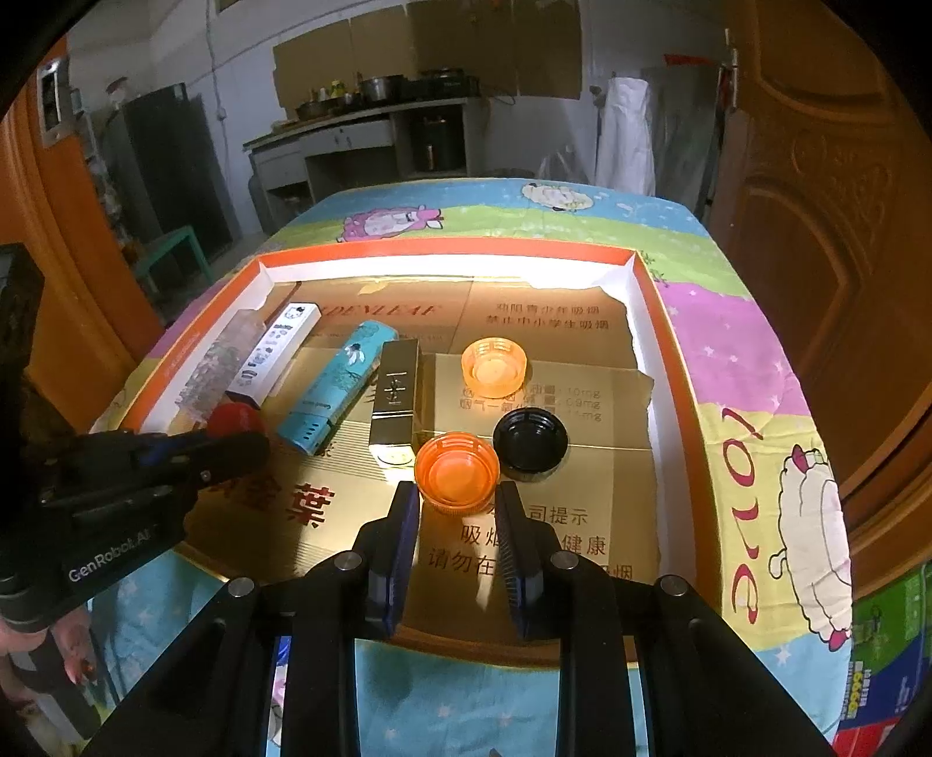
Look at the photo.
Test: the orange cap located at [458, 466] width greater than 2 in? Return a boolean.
false
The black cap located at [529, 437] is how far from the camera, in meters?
0.142
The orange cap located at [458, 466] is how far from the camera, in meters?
0.130
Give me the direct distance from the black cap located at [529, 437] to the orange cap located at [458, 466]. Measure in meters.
0.032
